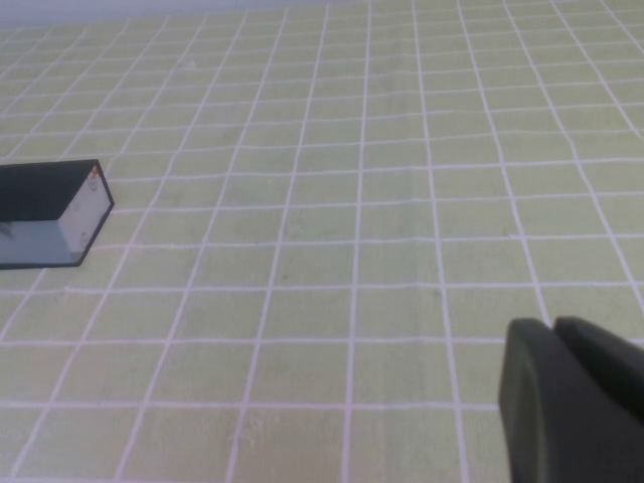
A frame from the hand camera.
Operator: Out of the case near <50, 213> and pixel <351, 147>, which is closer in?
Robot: The case near <50, 213>.
